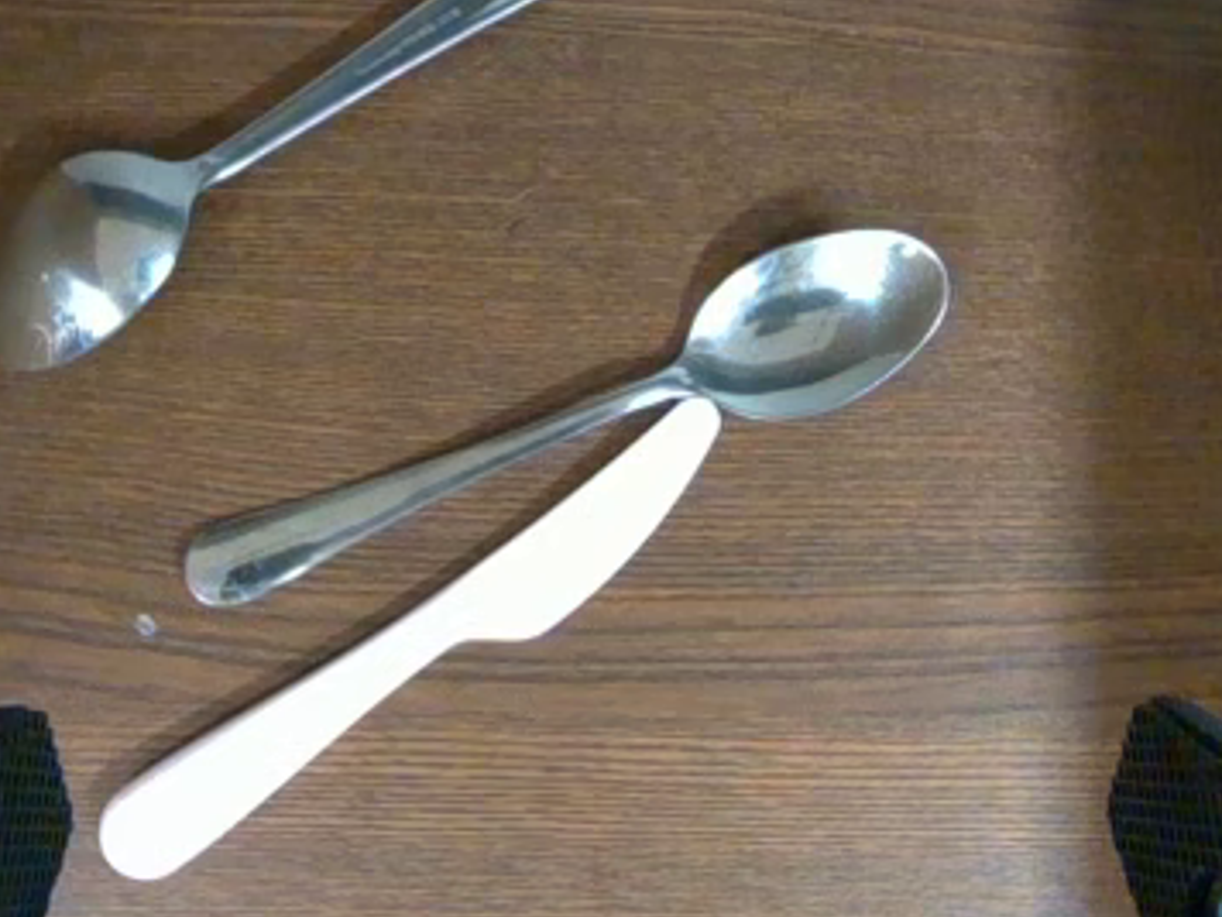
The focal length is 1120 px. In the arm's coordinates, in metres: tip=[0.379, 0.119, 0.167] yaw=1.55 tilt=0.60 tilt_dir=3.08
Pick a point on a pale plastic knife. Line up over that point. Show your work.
Pale plastic knife: pixel (513, 595)
Where the gripper would land: (572, 611)
Gap right in the image ≈ -0.015 m
Gap up in the image ≈ 0.004 m
Image right, in the arm's axes = (cos(yaw), sin(yaw)) = (cos(1.55), sin(1.55)) = (0.021, 1.000)
Image up, in the arm's axes = (-sin(yaw), cos(yaw)) = (-1.000, 0.021)
Move = gap right × image right + gap up × image up = -0.015 × (0.021, 1.000) + 0.004 × (-1.000, 0.021) = (-0.004, -0.015) m
Goal = tip + move = (0.379, 0.119) + (-0.004, -0.015) = (0.375, 0.104) m
Length of the move = √((-0.004)² + (-0.015)²) = 0.016 m
Lined up already (within 0.02 m)? 0.016 < 0.02, so yes
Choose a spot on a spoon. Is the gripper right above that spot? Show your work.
Spoon: pixel (825, 314)
Where the gripper would land: (572, 611)
Gap right in the image ≈ 0.061 m
Gap up in the image ≈ 0.073 m
Image right, in the arm's axes = (cos(yaw), sin(yaw)) = (cos(1.55), sin(1.55)) = (0.021, 1.000)
Image up, in the arm's axes = (-sin(yaw), cos(yaw)) = (-1.000, 0.021)
Move = gap right × image right + gap up × image up = 0.061 × (0.021, 1.000) + 0.073 × (-1.000, 0.021) = (-0.072, 0.063) m
Goal = tip + move = (0.379, 0.119) + (-0.072, 0.063) = (0.307, 0.182) m
Length of the move = √((-0.072)² + 0.063²) = 0.096 m
Lined up (within 0.02 m)? 0.096 ≥ 0.02, so no
